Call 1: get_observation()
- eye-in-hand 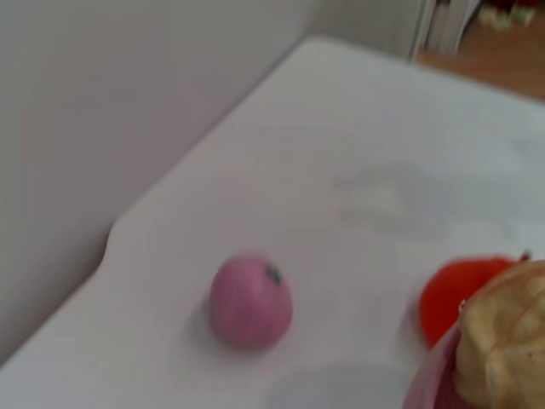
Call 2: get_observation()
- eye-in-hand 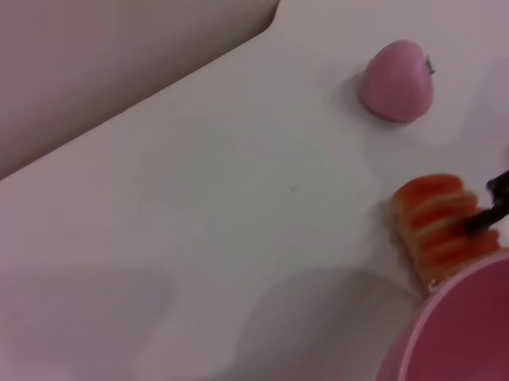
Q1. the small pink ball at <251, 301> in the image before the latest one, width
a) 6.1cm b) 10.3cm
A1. a

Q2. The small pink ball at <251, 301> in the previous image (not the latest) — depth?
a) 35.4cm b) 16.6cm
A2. a

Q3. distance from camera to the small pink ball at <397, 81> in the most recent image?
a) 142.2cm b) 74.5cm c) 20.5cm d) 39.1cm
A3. d

